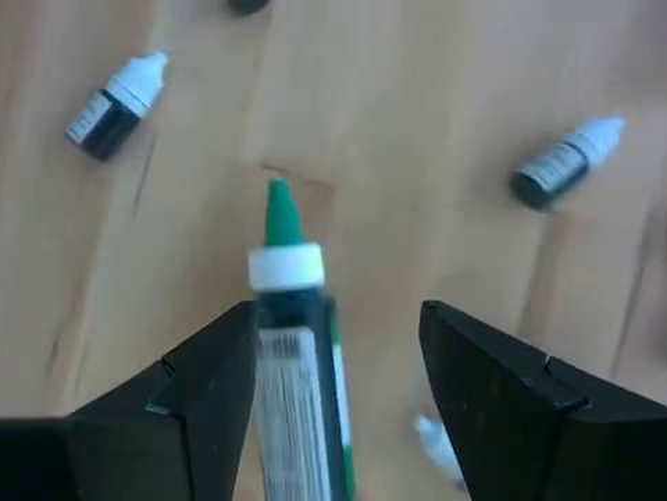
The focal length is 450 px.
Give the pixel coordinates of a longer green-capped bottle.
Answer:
(289, 327)

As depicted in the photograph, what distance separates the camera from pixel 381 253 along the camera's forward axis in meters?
0.185

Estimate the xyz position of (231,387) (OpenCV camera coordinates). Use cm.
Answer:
(-1.8, 2.3, 7.6)

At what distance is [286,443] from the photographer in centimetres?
15.3

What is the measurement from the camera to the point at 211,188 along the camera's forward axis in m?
0.179

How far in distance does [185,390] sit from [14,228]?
15.6cm

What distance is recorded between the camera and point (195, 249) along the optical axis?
0.179m

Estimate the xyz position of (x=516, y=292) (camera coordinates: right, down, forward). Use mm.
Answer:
(75, 17, 190)

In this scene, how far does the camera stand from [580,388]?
6.7cm

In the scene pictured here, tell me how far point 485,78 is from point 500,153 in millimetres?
31

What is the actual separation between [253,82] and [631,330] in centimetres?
18.6

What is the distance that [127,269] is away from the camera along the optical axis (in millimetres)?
177

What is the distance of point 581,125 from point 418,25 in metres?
0.078

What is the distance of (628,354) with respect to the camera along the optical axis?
0.637 ft

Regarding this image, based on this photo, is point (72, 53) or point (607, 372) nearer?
point (72, 53)

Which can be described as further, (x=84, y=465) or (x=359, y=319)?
(x=359, y=319)

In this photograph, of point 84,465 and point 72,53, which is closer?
point 84,465

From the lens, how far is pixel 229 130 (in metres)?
0.179
